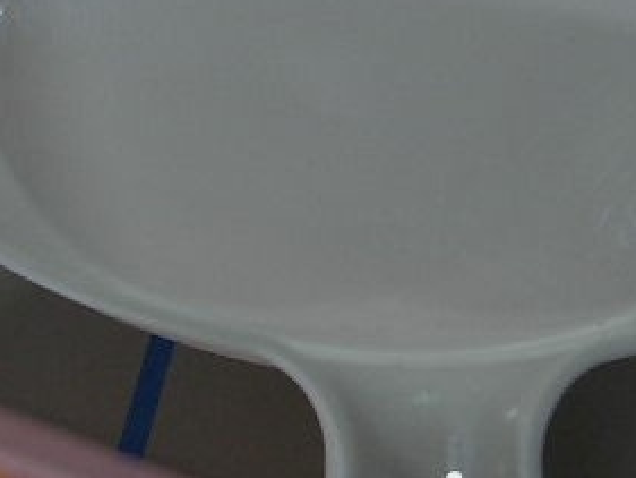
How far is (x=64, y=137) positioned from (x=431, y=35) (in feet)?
0.27

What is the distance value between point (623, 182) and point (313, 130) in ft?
0.22

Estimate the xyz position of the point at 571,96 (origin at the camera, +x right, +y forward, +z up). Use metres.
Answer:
(0.056, 0.229, 0.031)

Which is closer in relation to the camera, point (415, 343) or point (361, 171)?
point (415, 343)

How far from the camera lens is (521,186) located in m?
0.22

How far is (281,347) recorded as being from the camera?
0.17 meters

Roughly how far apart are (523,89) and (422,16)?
28 millimetres

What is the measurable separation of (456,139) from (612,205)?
0.118ft

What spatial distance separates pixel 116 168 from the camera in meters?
0.22

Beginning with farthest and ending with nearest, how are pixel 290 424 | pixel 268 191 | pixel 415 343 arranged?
pixel 290 424 → pixel 268 191 → pixel 415 343

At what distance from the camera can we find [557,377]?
16.1cm

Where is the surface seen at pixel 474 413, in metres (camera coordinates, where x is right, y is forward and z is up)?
(0.023, 0.159, -0.026)

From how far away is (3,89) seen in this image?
0.739 ft

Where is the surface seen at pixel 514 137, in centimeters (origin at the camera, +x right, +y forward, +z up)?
(4.3, 22.7, 2.2)

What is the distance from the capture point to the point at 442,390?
0.16m

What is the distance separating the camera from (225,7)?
0.24 m

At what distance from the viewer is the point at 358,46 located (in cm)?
23.5

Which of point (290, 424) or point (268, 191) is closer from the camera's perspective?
point (268, 191)

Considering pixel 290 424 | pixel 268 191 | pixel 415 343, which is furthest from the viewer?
pixel 290 424

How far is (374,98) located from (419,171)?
2.0cm

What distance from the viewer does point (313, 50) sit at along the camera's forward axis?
23.5 centimetres

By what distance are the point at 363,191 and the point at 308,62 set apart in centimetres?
3.4
